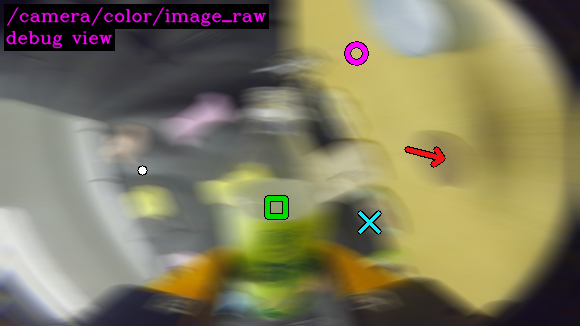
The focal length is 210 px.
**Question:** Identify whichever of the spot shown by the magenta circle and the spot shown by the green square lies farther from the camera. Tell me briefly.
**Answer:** The spot shown by the magenta circle, I'd say.

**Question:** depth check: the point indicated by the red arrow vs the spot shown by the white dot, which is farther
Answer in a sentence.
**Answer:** The spot shown by the white dot is further away.

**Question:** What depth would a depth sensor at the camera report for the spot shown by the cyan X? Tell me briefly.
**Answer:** Maybe 786 millimetres.

